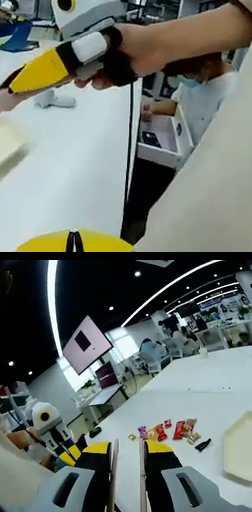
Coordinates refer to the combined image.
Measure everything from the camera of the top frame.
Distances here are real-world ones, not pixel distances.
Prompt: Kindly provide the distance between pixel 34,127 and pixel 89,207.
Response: 28.0 cm

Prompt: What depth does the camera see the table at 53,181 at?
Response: 40.1 cm

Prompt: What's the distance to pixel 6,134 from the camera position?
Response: 47.4 cm

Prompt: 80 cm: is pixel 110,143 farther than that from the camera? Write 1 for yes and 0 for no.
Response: 0

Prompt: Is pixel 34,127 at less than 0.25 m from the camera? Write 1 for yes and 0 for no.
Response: 0

